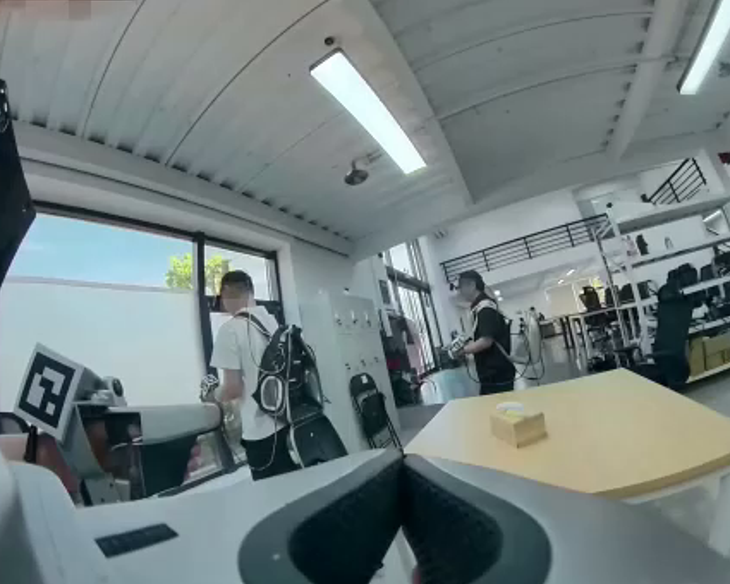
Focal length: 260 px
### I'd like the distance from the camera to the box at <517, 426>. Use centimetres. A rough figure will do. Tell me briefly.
Around 60 cm.

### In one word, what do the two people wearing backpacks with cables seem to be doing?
Testing

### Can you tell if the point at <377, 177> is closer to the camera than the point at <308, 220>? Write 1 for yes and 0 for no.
1

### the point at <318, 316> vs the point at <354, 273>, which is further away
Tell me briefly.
the point at <354, 273>

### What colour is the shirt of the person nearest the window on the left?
White

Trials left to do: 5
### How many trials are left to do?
There are 5 trials left to do.

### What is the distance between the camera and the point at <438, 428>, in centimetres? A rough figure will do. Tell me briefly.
Close to 97 cm.

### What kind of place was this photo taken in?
An indoor workshop or lab

